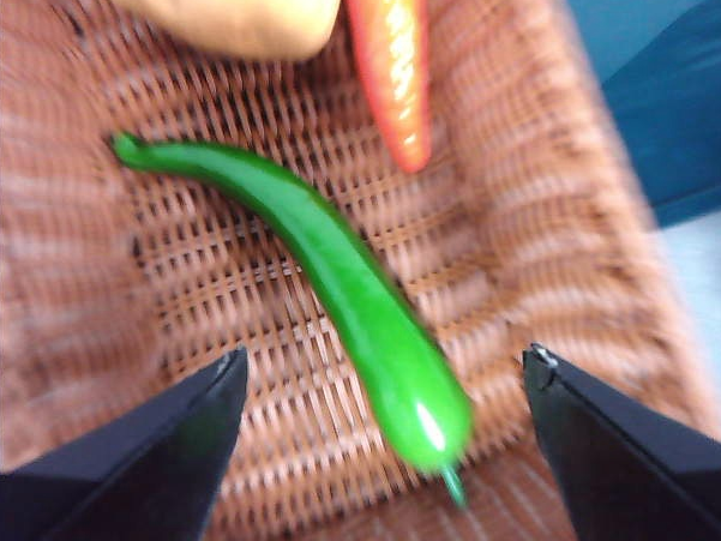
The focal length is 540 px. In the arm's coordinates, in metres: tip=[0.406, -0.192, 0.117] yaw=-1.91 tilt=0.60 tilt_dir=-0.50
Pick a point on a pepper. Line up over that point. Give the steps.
Pepper: at (343, 284)
Spot straight below the gripper: (370, 369)
Error right in the picture ≈ -0.009 m
Error up in the picture ≈ 0.030 m
Picture right, in the arm's axes = (cos(yaw), sin(yaw)) = (cos(-1.91), sin(-1.91)) = (-0.333, -0.943)
Picture up, in the arm's axes = (-sin(yaw), cos(yaw)) = (0.943, -0.333)
Move = error right × picture right + error up × picture up = -0.009 × (-0.333, -0.943) + 0.030 × (0.943, -0.333) = (0.031, -0.002) m
Target = tip + move = (0.406, -0.192) + (0.031, -0.002) = (0.437, -0.194) m
Length of the move = √(0.031² + (-0.002)²) = 0.031 m
Lined up already (within 0.02 m)? 0.031 ≥ 0.02, so no
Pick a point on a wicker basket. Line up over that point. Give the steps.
Wicker basket: at (523, 229)
Spot straight below the gripper: (370, 369)
Error right in the picture ≈ 0.065 m
Error up in the picture ≈ 0.057 m
Picture right, in the arm's axes = (cos(yaw), sin(yaw)) = (cos(-1.91), sin(-1.91)) = (-0.333, -0.943)
Picture up, in the arm's axes = (-sin(yaw), cos(yaw)) = (0.943, -0.333)
Move = error right × picture right + error up × picture up = 0.065 × (-0.333, -0.943) + 0.057 × (0.943, -0.333) = (0.032, -0.080) m
Target = tip + move = (0.406, -0.192) + (0.032, -0.080) = (0.438, -0.272) m
Length of the move = √(0.032² + (-0.080)²) = 0.086 m
Lined up already (within 0.02 m)? 0.086 ≥ 0.02, so no
